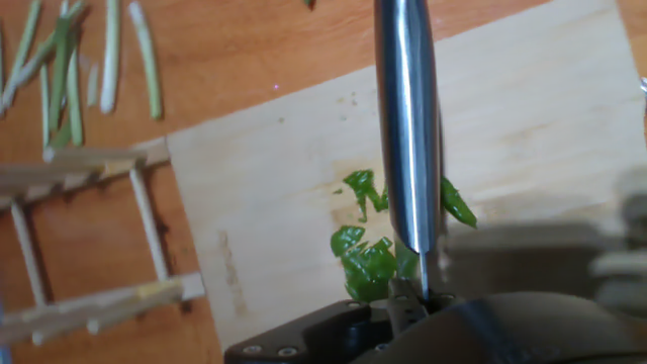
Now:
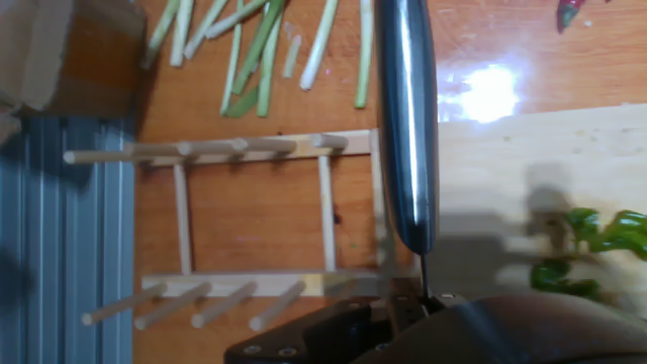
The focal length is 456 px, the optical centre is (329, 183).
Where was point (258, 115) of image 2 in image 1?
[75, 145]
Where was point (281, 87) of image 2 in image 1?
[90, 114]
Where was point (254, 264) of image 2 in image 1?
[102, 286]
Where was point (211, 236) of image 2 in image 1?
[61, 267]
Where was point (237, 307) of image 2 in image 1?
[96, 330]
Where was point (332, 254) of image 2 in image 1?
[161, 263]
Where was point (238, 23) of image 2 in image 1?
[42, 64]
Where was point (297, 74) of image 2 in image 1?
[98, 100]
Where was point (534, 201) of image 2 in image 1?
[319, 174]
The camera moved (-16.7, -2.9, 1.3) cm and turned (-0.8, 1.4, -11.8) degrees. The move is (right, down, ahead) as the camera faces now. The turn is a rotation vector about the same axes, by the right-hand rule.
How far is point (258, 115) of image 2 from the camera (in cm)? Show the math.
Same point in image 1: (75, 145)
Lens distortion: small
With the camera's turn undone = (75, 145) rotated by (0.8, -1.4, 11.8) degrees = (74, 85)
Disparity in x = 74 − 258 = -184 px
Pixels from centre = 74 − 329 = -255 px
Depth = (focal length × move right − pixels from centre × move ahead) ÷ disparity = (456 × (-16.7) − (-255) × 1.3) ÷ (-184) = (-7615.2 − (-331.5)) ÷ (-184) = -7283.7 ÷ (-184) = 39.6 cm
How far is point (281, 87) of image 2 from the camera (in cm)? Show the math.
Same point in image 1: (90, 114)
Lens distortion: small
With the camera's turn undone = (90, 114) rotated by (0.8, -1.4, 11.8) degrees = (95, 57)
Disparity in x = 95 − 281 = -186 px
Pixels from centre = 95 − 329 = -234 px
Depth = (focal length × move right − pixels from centre × move ahead) ÷ disparity = (456 × (-16.7) − (-234) × 1.3) ÷ (-186) = (-7615.2 − (-304.2)) ÷ (-186) = -7311 ÷ (-186) = 39.3 cm
